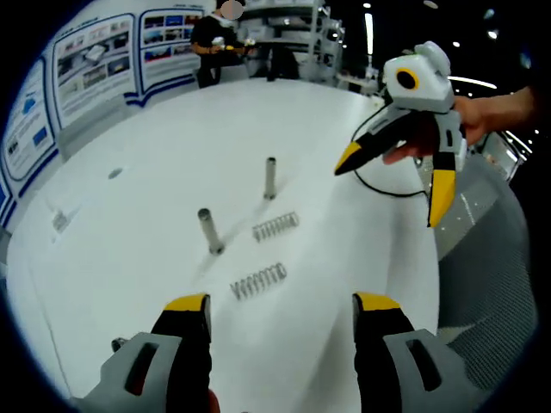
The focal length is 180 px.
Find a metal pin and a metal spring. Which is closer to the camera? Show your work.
Metal pin: at (207, 224), depth ≈ 14.6 cm
Metal spring: at (269, 228), depth ≈ 20.8 cm
Compare the depths: 14.6 < 20.8
Closer: metal pin
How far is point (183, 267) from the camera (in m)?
0.165
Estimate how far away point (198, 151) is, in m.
0.325
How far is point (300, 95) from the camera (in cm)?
78.6
